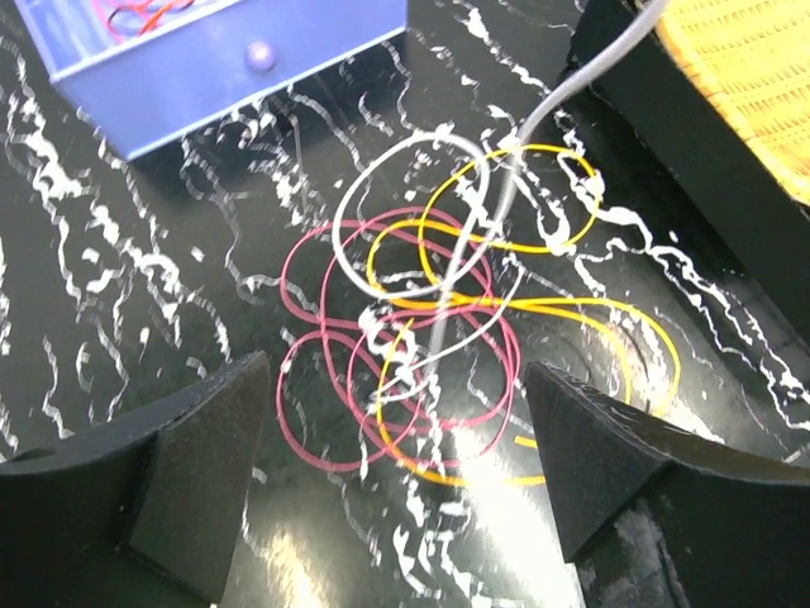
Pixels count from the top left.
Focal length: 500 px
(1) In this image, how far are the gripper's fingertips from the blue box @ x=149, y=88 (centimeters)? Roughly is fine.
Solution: The gap is 27 cm.
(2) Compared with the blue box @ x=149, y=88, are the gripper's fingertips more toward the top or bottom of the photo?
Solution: The gripper's fingertips are closer to the bottom edge than the blue box @ x=149, y=88.
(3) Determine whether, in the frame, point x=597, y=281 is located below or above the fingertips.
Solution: Point x=597, y=281 appears above the fingertips in the frame.
